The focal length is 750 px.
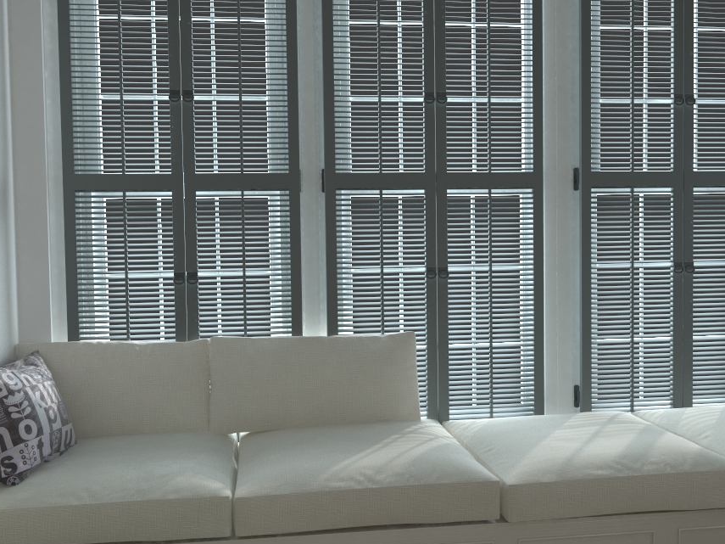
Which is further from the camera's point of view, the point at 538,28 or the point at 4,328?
the point at 538,28

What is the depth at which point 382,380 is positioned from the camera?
9.07 ft

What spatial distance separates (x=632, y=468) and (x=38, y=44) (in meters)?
2.47

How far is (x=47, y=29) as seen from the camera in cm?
273

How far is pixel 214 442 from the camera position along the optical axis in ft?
8.41

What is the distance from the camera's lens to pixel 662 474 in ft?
7.42

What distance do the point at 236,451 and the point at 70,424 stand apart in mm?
562

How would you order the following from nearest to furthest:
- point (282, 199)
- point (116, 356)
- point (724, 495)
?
point (724, 495)
point (116, 356)
point (282, 199)

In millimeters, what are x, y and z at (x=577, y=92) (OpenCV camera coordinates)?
(862, -723, 3041)

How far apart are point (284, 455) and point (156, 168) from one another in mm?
1194

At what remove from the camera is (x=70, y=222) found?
8.92 feet

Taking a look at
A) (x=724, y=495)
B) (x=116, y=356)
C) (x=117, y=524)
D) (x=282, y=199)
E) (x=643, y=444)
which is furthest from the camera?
(x=282, y=199)

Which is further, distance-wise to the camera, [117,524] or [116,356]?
[116,356]

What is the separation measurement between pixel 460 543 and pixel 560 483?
34cm

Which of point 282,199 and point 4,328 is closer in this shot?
point 4,328

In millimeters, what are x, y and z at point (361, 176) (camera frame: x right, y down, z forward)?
(-4, -365, 2868)

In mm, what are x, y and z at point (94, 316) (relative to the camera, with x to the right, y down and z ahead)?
(-989, 163, 2753)

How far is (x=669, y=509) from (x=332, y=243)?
1442mm

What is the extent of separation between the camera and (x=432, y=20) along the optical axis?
288cm

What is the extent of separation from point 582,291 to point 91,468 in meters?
1.93

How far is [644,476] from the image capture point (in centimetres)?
225

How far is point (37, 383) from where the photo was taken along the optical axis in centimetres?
237

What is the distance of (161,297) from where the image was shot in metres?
2.79
